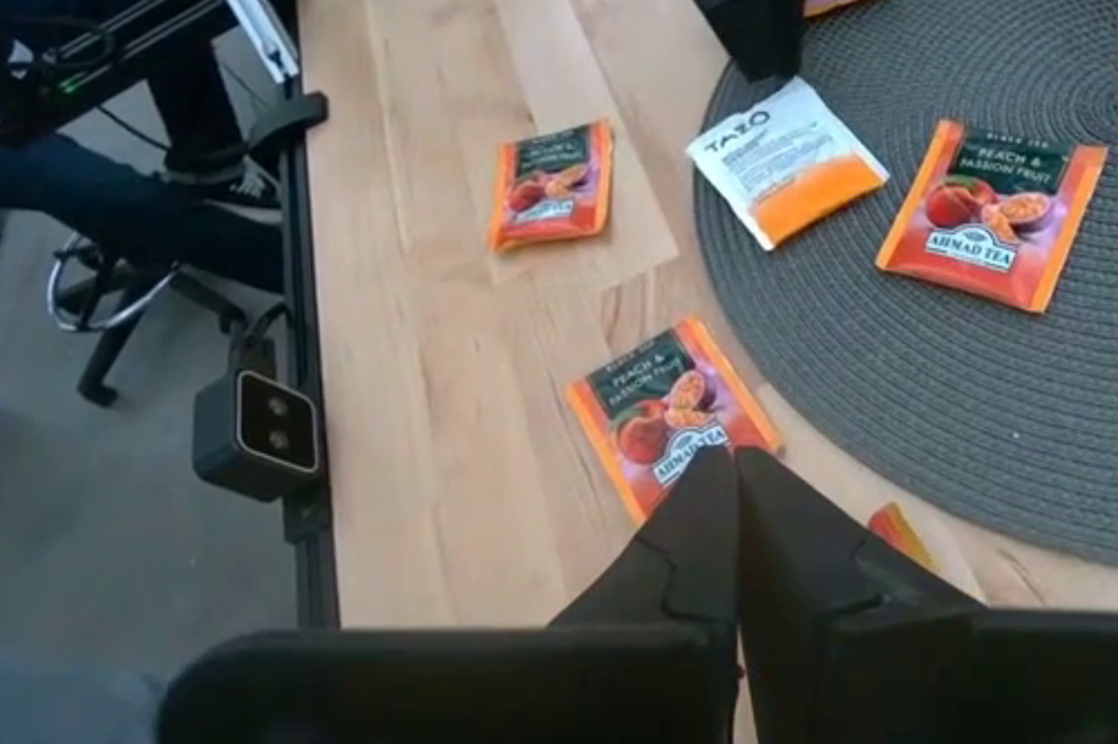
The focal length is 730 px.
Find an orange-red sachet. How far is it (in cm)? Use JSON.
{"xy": [1005, 186], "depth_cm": 28.9}
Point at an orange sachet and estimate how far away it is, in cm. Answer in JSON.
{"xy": [660, 405], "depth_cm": 29.8}
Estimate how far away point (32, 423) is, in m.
1.798
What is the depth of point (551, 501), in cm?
29.9
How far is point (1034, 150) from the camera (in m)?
0.293
